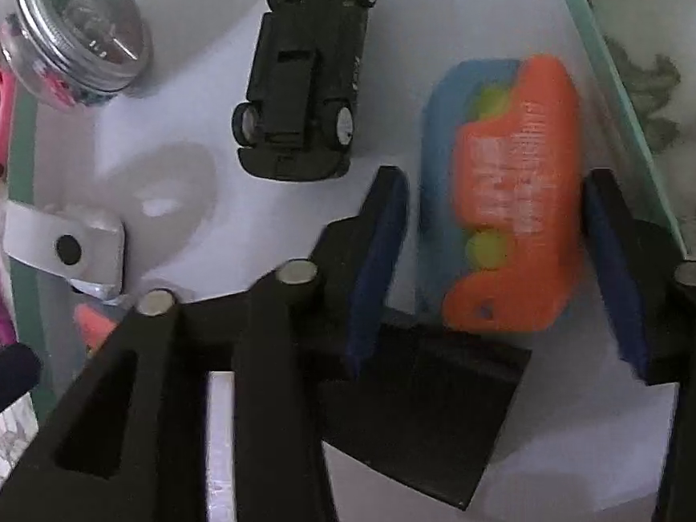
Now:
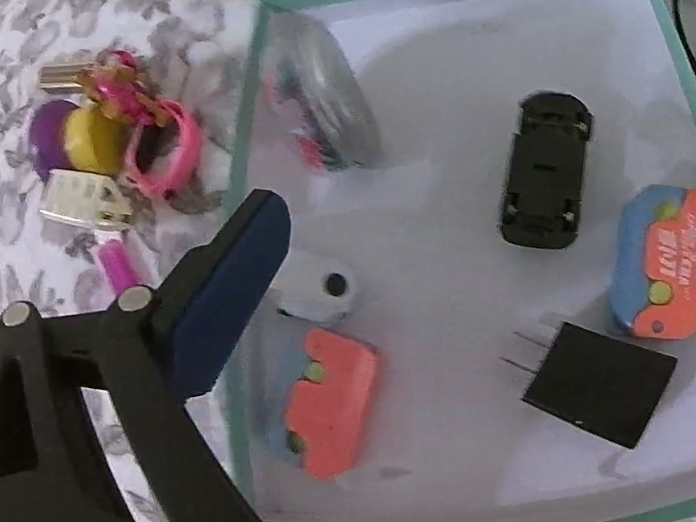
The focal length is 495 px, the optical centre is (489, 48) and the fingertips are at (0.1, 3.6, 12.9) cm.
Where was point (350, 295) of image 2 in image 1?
[89, 261]
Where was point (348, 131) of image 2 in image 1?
[76, 57]
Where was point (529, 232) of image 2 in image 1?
[276, 156]
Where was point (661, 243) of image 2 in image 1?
[478, 161]
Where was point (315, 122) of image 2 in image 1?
[39, 54]
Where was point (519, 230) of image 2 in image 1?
[264, 154]
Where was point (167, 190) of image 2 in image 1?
out of view
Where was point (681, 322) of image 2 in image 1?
[528, 301]
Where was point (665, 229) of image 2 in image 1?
[485, 136]
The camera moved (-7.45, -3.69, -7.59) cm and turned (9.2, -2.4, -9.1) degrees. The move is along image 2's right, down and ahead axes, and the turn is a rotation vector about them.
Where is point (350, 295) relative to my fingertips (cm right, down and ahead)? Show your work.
Same point in image 1: (89, 261)
Lens distortion: too large to triangulate
Estimated depth ≈ 17.4 cm
Right of the camera ≈ -5.5 cm
Down from the camera ≈ 9.8 cm
From the fingertips = (right, down, depth) − fingertips = (-5.5, 9.8, 17.4) − (0.1, 3.6, 12.9) = (-5.6, 6.2, 4.5) cm
Between the fingers? no
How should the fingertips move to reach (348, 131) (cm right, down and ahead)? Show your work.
Same point in image 1: (76, 57)
Lens distortion: too large to triangulate
Estimated depth ≈ 20.0 cm
Right of the camera ≈ -5.9 cm
Down from the camera ≈ 3.5 cm
From the fingertips = (right, down, depth) − fingertips = (-5.9, 3.5, 20.0) − (0.1, 3.6, 12.9) = (-6.0, -0.1, 7.1) cm
Between the fingers? no
